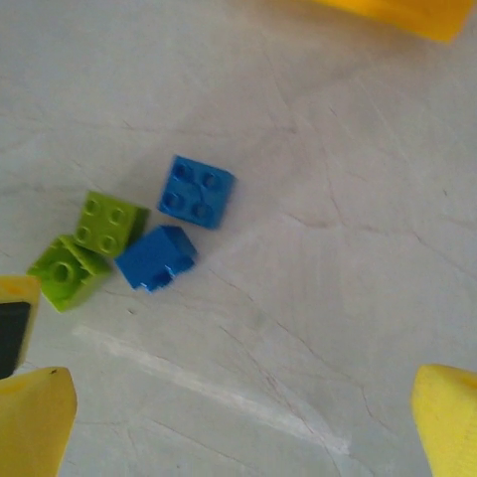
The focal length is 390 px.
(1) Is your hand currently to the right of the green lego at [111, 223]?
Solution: Yep
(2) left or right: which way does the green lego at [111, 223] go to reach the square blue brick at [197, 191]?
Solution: Right
